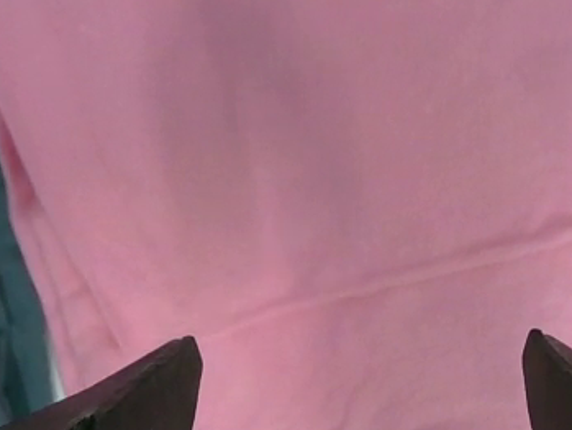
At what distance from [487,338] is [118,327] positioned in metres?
0.137

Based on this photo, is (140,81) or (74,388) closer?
(140,81)

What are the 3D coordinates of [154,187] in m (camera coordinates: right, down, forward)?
(-0.044, -0.009, 0.226)

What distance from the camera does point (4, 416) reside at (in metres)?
0.227

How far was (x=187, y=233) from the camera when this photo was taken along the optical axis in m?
0.230

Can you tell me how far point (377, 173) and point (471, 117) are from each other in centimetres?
3.7

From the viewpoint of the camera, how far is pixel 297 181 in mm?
225

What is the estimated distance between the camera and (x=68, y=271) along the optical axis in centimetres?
22.9

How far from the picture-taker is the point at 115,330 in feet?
0.770

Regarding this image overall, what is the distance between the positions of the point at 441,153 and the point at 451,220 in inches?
0.97

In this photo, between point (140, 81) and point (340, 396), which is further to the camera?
point (340, 396)

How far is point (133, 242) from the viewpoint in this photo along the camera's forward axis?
230 millimetres

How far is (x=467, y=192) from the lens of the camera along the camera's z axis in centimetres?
22.5

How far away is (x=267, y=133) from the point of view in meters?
0.222

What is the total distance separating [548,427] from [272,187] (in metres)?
0.129

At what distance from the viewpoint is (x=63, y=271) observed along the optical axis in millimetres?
229

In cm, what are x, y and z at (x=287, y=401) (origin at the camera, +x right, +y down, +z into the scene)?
(0.1, 7.2, 24.6)

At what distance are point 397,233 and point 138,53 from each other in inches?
4.12

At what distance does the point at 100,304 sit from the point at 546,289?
16.3cm

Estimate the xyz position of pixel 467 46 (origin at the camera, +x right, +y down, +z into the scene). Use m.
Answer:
(0.061, -0.056, 0.214)
